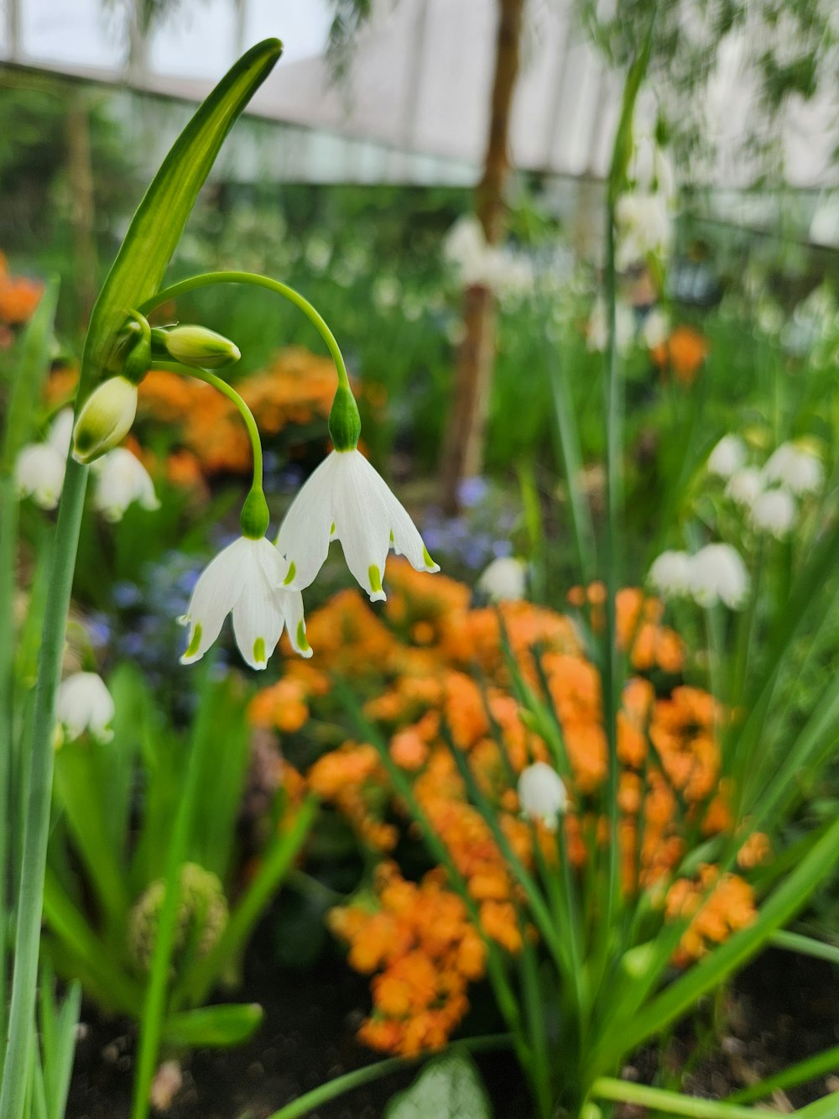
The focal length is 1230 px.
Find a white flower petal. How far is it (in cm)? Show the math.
Location: (309, 526)
Opposite edges: (294, 588), (328, 456)
Apparent size = sqrt((328 - 294)**2 + (588 - 456)**2) = 136 px
True size ~ 2.2 cm
Depth = focal length * true size / apparent size = 1230 * 2.2 / 136 = 19.9 cm
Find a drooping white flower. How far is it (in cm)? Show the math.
Location: (349, 523)
Opposite edges: (291, 504), (439, 567)
Apparent size = sqrt((439 - 291)**2 + (567 - 504)**2) = 161 px
True size ~ 2.6 cm
Depth = focal length * true size / apparent size = 1230 * 2.6 / 161 = 19.9 cm
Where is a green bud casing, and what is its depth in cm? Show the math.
Location: (104, 419)
Opposite edges: (79, 461), (127, 379)
Apparent size = sqrt((127 - 79)**2 + (461 - 379)**2) = 95 px
True size ~ 1.4 cm
Depth = focal length * true size / apparent size = 1230 * 1.4 / 95 = 18.1 cm
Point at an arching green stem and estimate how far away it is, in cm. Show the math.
Location: (258, 283)
Opposite edges: (164, 288), (339, 348)
Apparent size = sqrt((339 - 164)**2 + (348 - 288)**2) = 185 px
True size ~ 2.8 cm
Depth = focal length * true size / apparent size = 1230 * 2.8 / 185 = 18.6 cm
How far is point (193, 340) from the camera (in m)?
0.185
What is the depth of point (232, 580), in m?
0.205
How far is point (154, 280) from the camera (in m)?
0.188
